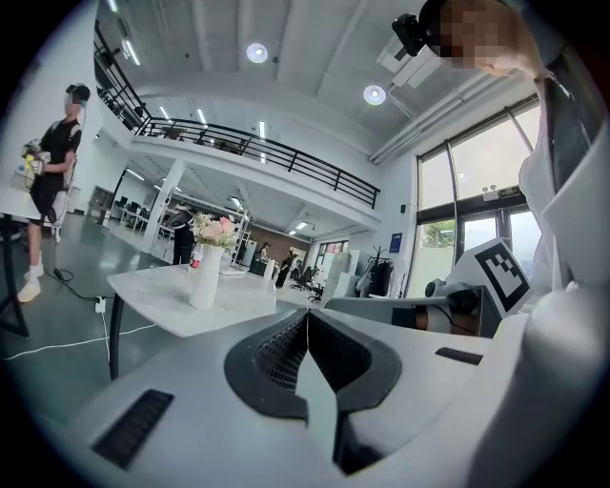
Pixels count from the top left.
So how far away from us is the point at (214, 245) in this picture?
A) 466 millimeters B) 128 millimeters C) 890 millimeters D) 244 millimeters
A
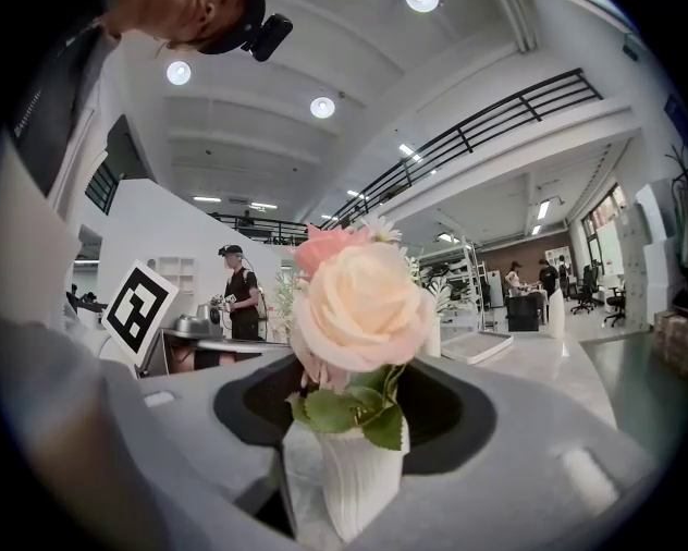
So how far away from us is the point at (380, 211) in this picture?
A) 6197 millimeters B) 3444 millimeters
B
